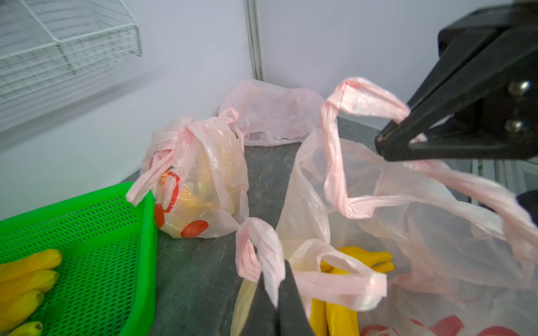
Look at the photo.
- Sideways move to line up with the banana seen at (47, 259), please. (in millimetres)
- Left: 360 mm
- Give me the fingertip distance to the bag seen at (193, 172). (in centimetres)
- 28.8 cm
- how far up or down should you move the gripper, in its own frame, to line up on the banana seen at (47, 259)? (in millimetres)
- Down: 175 mm
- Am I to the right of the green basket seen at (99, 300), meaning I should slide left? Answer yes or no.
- Yes
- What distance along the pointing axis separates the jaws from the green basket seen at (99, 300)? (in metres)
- 0.123 m
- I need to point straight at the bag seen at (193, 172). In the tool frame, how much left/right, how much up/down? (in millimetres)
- Left: 141 mm, down: 76 mm
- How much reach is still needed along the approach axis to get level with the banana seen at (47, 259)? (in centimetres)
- 14.5 cm
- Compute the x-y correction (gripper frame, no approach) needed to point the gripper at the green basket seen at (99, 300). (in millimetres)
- Left: 285 mm, down: 240 mm
